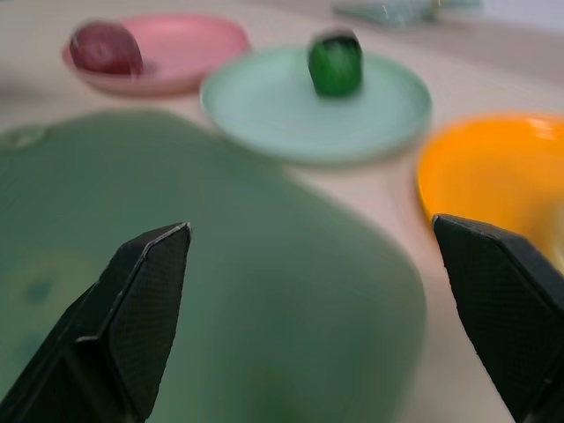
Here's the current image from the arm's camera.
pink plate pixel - <197, 40>
